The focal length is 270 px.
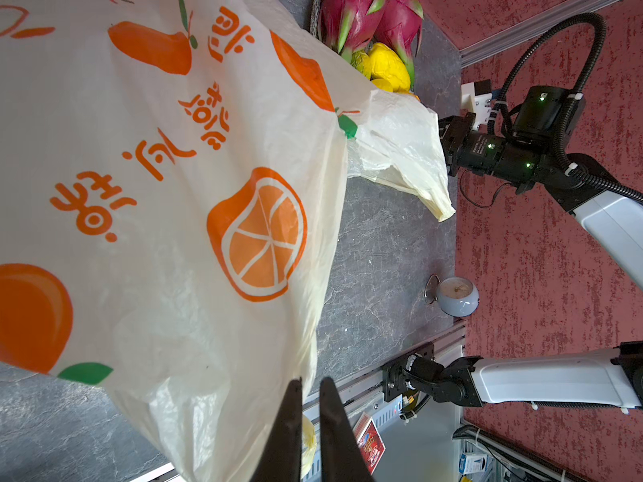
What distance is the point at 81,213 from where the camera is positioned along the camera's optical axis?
0.122 m

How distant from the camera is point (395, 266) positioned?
0.573 m

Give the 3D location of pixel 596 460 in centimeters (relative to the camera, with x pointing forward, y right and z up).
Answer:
(63.5, 61.9, -46.2)

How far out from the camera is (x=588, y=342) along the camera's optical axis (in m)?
0.638

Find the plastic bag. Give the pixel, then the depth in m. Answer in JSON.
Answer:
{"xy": [138, 186], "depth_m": 0.133}

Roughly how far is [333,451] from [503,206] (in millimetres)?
861

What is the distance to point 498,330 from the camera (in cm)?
76.9

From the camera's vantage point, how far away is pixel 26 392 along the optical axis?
0.695 ft

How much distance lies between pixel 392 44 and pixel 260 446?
0.537 metres

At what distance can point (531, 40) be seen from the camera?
2.317 ft

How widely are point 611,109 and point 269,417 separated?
0.888 metres

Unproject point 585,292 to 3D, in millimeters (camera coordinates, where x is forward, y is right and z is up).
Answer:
(641, 602, -109)

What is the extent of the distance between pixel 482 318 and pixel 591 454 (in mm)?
330

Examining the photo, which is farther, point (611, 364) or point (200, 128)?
point (611, 364)

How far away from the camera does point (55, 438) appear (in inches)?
8.83

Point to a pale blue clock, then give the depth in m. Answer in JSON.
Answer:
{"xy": [454, 296], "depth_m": 0.626}

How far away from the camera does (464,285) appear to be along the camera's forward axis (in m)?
0.637

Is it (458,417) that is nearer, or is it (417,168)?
(417,168)

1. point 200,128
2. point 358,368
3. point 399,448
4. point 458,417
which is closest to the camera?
point 200,128
